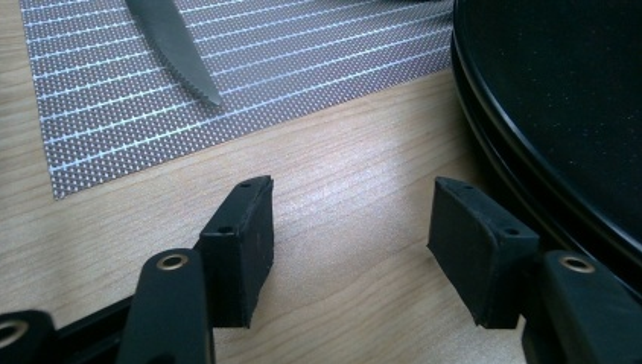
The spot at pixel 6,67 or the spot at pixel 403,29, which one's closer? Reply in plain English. It's the spot at pixel 6,67.
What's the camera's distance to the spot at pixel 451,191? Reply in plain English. Approximately 0.086 m.
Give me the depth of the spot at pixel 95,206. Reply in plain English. Approximately 0.109 m.
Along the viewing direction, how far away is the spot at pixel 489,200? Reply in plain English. I'd estimate 0.081 m.
